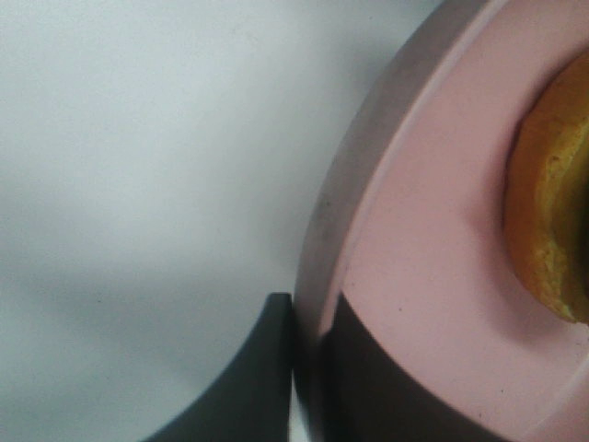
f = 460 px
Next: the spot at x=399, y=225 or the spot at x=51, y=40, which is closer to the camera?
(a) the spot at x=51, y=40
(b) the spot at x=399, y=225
(b)
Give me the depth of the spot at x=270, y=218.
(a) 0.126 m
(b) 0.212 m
(b)
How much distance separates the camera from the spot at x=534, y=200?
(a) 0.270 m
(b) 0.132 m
(b)
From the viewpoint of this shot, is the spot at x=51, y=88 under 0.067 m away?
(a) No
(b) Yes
(a)
